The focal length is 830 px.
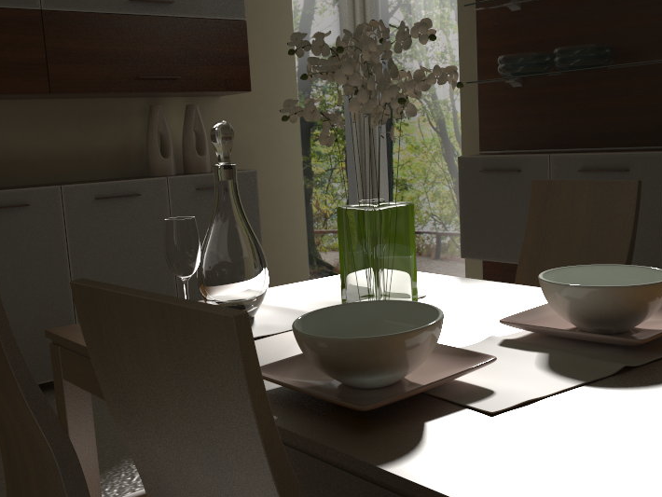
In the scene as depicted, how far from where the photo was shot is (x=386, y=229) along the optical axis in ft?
5.14

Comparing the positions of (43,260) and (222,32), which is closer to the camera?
(43,260)

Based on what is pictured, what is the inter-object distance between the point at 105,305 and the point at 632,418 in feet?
2.25

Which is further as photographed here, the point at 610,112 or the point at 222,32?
the point at 222,32

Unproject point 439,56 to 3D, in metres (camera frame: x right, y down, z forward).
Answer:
(0.69, -1.21, 5.25)

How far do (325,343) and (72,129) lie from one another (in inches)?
144

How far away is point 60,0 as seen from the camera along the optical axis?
13.3ft

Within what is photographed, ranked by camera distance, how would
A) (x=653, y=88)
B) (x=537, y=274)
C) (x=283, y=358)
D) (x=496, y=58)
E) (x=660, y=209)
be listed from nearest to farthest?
(x=283, y=358) → (x=537, y=274) → (x=660, y=209) → (x=653, y=88) → (x=496, y=58)

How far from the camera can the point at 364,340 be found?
115 cm

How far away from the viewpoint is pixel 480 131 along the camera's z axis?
4859 mm

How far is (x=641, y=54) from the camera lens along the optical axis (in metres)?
4.01

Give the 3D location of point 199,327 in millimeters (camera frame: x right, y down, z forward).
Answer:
(-131, 79, 818)

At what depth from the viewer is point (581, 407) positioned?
3.70ft

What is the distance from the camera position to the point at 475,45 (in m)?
4.87

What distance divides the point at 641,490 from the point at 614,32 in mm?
3664

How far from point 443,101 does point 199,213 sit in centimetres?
176

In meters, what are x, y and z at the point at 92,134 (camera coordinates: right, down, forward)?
(-1.30, -0.62, 4.54)

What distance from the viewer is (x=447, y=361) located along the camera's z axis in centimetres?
130

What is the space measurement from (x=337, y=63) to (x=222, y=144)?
35 centimetres

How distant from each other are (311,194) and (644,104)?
2331mm

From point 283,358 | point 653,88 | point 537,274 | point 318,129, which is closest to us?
point 283,358

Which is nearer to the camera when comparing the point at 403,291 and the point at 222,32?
the point at 403,291

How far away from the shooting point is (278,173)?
5312 mm
